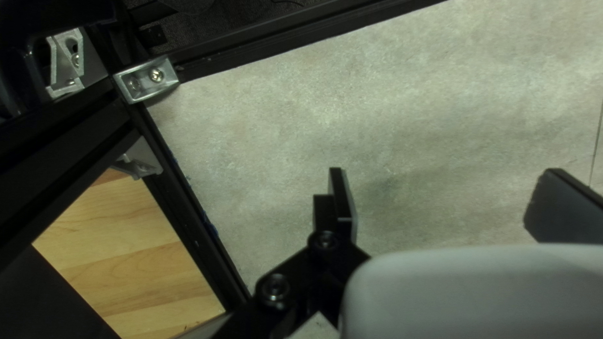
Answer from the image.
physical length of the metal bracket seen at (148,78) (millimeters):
35
